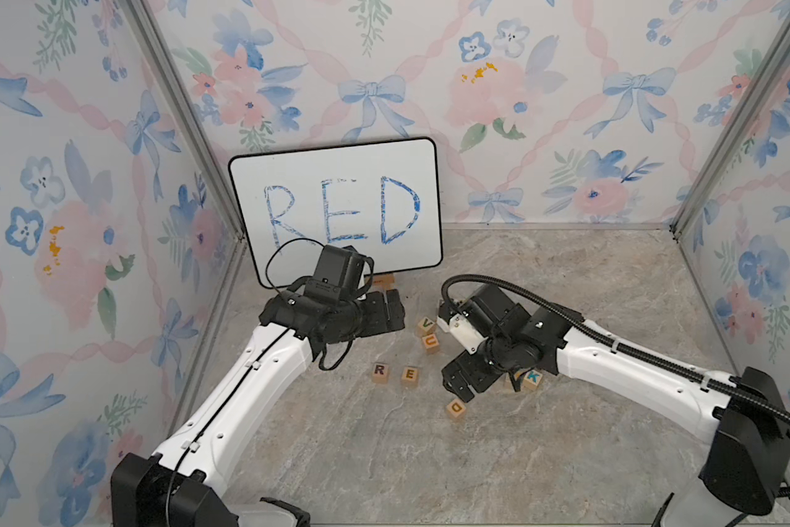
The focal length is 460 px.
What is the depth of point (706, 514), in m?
0.566
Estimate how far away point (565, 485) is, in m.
0.834
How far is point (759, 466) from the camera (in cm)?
43.8
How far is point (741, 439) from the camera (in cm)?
42.5
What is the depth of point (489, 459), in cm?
86.3
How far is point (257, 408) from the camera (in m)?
0.472
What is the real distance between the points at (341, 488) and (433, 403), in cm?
23.0
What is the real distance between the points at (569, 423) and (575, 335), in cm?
41.9
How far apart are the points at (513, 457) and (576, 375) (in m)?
0.371
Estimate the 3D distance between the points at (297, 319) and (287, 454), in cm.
44.4
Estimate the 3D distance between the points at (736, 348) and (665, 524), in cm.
59.0
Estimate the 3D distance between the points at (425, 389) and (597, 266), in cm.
54.2
